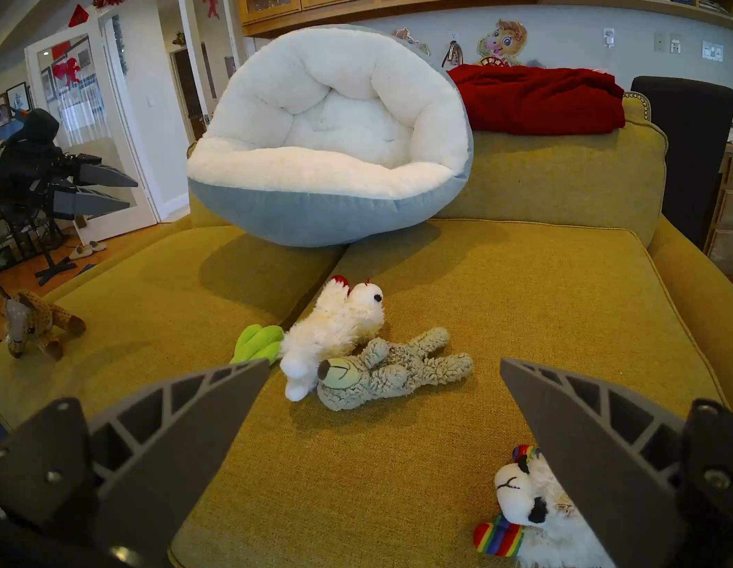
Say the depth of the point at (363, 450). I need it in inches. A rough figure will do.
12 in
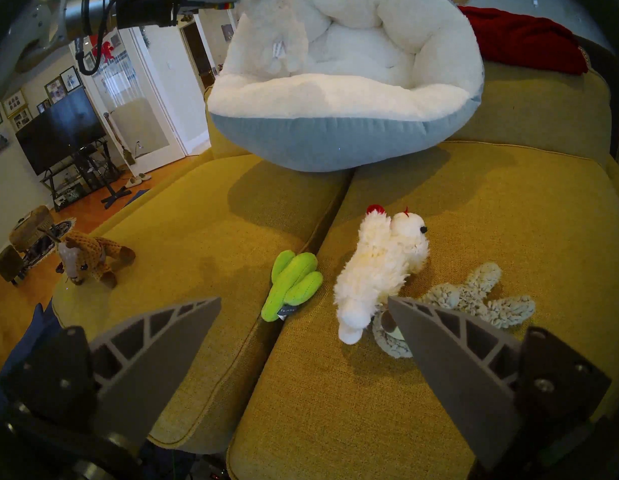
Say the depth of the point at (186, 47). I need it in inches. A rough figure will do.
115 in
